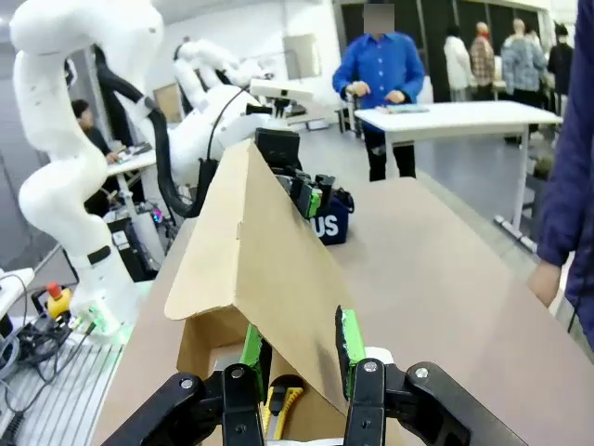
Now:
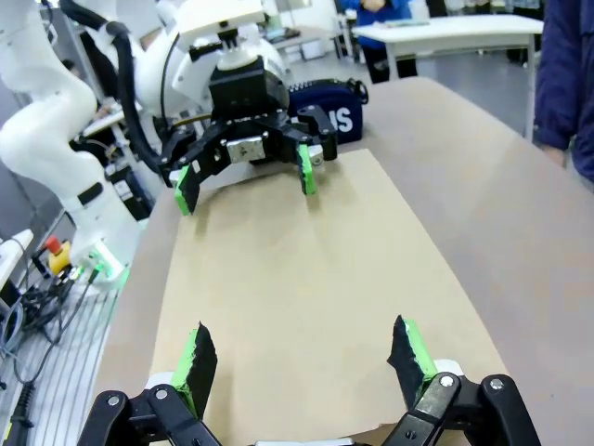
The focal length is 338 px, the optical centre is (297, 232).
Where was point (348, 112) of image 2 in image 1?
[335, 219]
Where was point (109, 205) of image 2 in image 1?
[113, 267]
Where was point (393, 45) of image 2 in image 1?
[392, 134]
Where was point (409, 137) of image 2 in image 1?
[388, 245]
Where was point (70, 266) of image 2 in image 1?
[68, 313]
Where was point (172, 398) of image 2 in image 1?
on the gripper
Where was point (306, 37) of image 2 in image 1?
[311, 116]
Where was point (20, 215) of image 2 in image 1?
[17, 241]
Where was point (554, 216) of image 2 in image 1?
[503, 329]
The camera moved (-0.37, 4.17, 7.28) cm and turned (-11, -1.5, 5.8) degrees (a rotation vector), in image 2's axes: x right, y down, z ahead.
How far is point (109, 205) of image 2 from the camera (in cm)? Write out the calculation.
In image 1: (113, 267)
Lens distortion: too large to triangulate
Depth ~ 59.1 cm
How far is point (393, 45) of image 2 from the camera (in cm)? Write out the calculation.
In image 1: (392, 134)
Lens distortion: too large to triangulate
Depth ~ 132.9 cm
